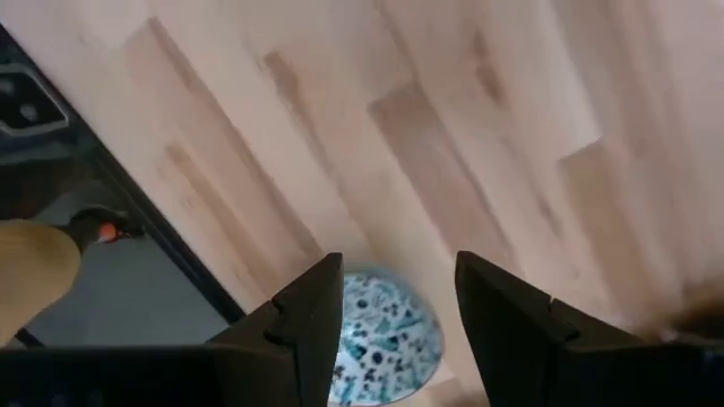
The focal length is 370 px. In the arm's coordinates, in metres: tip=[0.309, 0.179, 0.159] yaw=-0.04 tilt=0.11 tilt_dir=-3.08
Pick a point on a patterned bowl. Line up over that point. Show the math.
Patterned bowl: at (390, 338)
Going straight down, the gripper lands at: (409, 146)
Gap right in the picture ≈ -0.008 m
Gap up in the picture ≈ -0.156 m
Picture right, in the arm's axes = (cos(yaw), sin(yaw)) = (cos(-0.04), sin(-0.04)) = (0.999, -0.040)
Picture up, in the arm's axes = (-sin(yaw), cos(yaw)) = (0.040, 0.999)
Move = gap right × picture right + gap up × picture up = -0.008 × (0.999, -0.040) + (-0.156) × (0.040, 0.999) = (-0.014, -0.156) m
New position = tip + move = (0.309, 0.179) + (-0.014, -0.156) = (0.295, 0.023) m
Distance to move = √((-0.014)² + (-0.156)²) = 0.157 m
Lined up already (within 0.02 m)? 0.157 ≥ 0.02, so no
